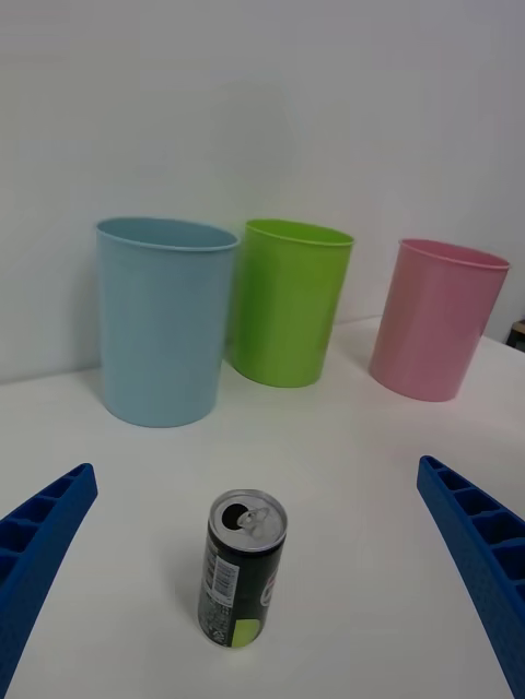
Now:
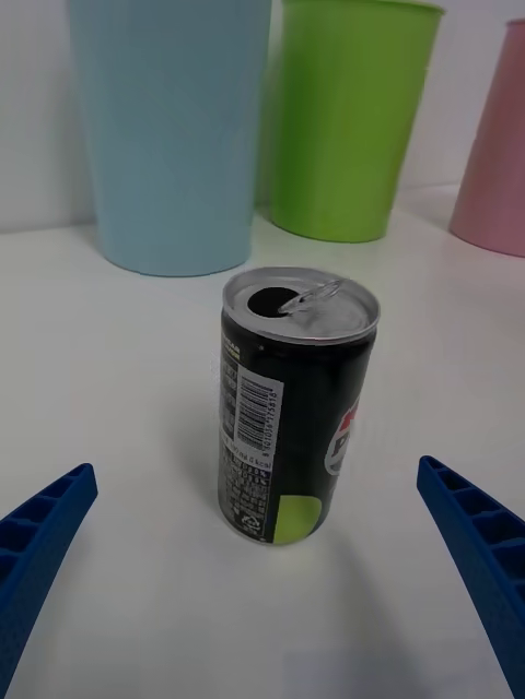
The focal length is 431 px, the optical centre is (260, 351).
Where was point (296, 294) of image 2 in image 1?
[247, 509]
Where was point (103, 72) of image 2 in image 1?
[123, 302]
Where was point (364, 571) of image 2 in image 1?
[283, 664]
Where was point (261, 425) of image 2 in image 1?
[227, 584]
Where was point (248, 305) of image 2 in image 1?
[222, 520]
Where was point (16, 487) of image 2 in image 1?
[70, 614]
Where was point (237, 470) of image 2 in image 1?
[213, 605]
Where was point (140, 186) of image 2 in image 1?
[141, 369]
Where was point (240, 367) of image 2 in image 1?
[217, 556]
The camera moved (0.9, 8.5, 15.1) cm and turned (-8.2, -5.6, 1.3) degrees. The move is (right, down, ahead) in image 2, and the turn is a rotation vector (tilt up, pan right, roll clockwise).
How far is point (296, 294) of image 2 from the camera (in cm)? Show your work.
In image 1: (247, 509)
Lens distortion: small
Without the rotation = (247, 509) rotated by (8.2, 5.6, -1.3) degrees = (292, 442)
Shift in y = 442 - 294 = 148 px
Pixels from centre = 442 - 351 = 91 px
Depth = (focal length * move down - pixels from centre * move ahead) / shift = (431 * 8.5 - 91 * 15.1) / 148 = (3663.5 - 1374.1) / 148 = 2289.4 / 148 = 15.5 cm
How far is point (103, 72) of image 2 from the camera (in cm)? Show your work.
In image 1: (123, 302)
Lens distortion: small
Without the rotation = (123, 302) rotated by (8.2, 5.6, -1.3) degrees = (163, 243)
Shift in y = 243 - 72 = 171 px
Pixels from centre = 243 - 351 = -108 px
Depth = (focal length * move down - pixels from centre * move ahead) / shift = (431 * 8.5 - (-108) * 15.1) / 171 = (3663.5 - (-1630.8)) / 171 = 5294.3 / 171 = 31.0 cm
